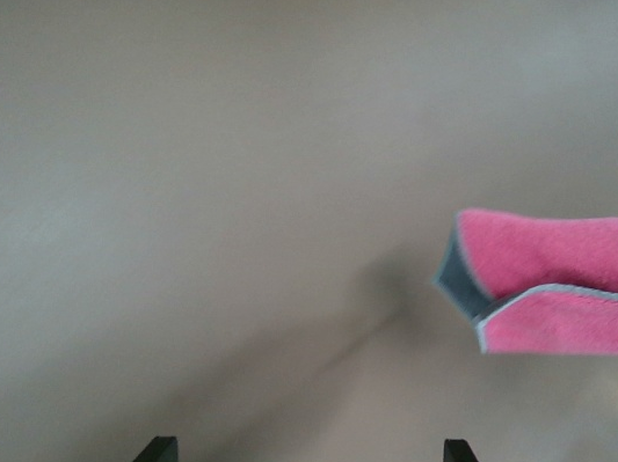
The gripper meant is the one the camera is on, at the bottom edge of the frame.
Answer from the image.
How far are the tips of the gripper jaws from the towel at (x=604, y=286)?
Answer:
22.0cm
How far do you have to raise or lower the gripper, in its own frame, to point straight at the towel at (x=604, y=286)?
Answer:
up: 4.7cm
